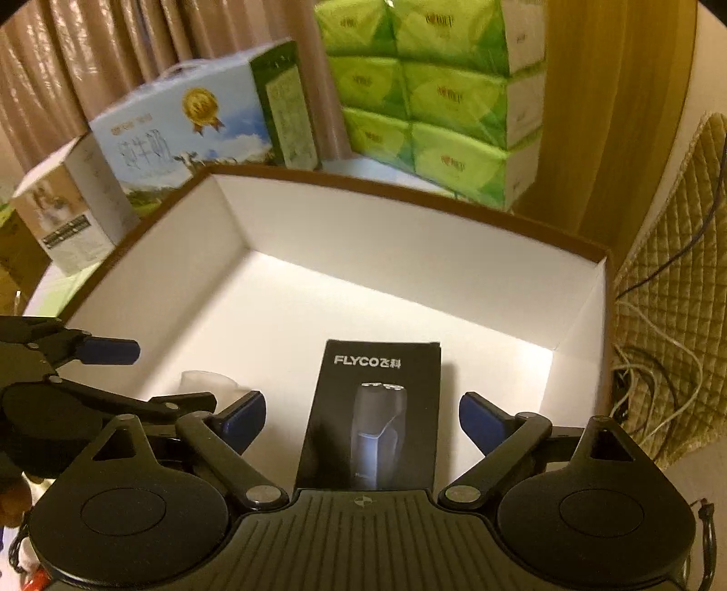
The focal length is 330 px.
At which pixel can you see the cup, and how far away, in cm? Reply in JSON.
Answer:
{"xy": [205, 382], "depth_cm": 25.3}

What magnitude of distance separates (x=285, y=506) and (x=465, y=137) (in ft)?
1.190

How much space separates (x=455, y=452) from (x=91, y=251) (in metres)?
0.557

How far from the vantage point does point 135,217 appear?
18.77 inches

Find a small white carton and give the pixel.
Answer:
(73, 218)

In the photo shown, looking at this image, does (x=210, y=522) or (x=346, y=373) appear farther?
(x=346, y=373)

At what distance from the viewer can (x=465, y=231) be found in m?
0.206

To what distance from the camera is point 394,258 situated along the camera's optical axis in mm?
263

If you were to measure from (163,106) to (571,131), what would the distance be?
58.3cm

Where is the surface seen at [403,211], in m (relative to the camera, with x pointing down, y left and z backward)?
(-0.070, -0.028, -0.221)

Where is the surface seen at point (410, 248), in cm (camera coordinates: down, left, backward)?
(-4.9, -3.6, -24.6)

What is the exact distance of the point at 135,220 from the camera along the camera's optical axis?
474 millimetres

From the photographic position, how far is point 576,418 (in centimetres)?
13.7

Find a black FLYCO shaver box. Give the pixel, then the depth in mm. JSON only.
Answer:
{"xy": [373, 409], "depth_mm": 198}

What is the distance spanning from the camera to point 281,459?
9.08 inches

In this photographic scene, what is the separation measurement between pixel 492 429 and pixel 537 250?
0.131 meters

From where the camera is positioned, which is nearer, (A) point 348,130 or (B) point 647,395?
(A) point 348,130

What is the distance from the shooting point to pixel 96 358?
17.7 cm

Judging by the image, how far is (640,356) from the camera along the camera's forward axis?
52.2 centimetres
